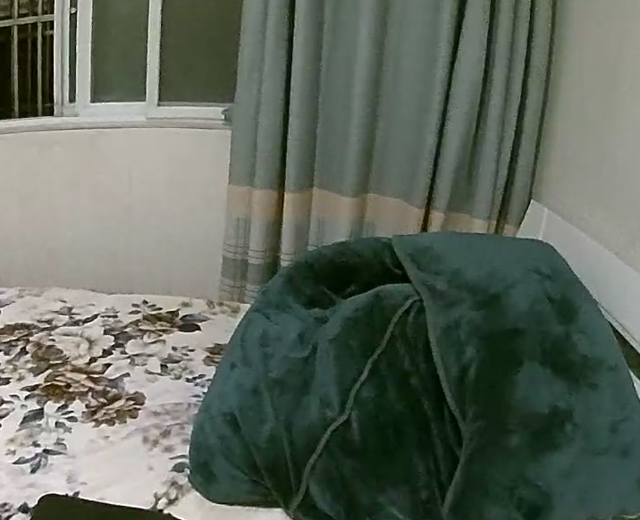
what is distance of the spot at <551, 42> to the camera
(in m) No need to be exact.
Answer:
1.67
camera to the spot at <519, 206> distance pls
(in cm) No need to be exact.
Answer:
178
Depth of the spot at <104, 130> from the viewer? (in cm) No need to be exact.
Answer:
177
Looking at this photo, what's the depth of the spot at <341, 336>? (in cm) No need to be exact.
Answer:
109
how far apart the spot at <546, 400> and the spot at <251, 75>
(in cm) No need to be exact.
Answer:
128
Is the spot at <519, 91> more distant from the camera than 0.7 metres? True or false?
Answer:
True.
